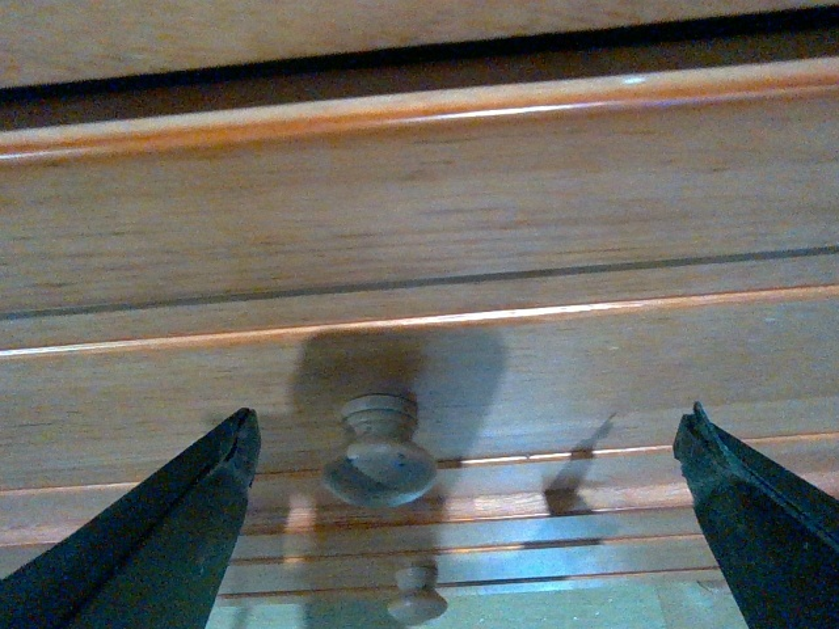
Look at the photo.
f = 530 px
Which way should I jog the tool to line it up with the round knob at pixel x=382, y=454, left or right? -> Left for the round knob at pixel x=382, y=454.
